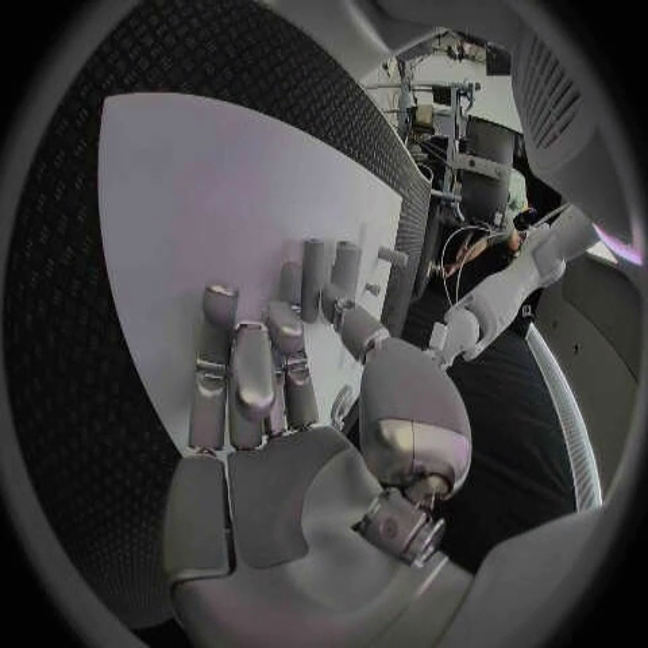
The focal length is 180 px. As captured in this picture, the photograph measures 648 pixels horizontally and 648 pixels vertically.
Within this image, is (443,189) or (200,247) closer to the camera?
(200,247)

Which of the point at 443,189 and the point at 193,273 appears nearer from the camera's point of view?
the point at 193,273

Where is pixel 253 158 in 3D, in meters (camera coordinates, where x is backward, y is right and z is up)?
(-0.088, -0.040, 0.080)

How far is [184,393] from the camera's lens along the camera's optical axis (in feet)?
0.314

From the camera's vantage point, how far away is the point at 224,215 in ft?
0.290

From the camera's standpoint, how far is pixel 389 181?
0.238m

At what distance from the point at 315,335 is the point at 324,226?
0.303 feet

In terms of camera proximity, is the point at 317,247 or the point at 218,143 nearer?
the point at 218,143

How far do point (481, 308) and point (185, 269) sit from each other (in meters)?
0.498

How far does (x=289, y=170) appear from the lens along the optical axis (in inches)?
4.34

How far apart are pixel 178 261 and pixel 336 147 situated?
0.149 metres

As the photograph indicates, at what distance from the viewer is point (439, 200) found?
973 millimetres

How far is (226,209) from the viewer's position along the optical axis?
0.088m

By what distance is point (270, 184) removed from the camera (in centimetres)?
10.3

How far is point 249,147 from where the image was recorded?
0.084m

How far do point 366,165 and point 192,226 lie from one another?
0.193 m

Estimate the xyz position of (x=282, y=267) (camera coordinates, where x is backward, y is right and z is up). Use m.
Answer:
(-0.134, -0.028, 0.033)

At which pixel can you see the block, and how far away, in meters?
[313, 272], 0.136 meters
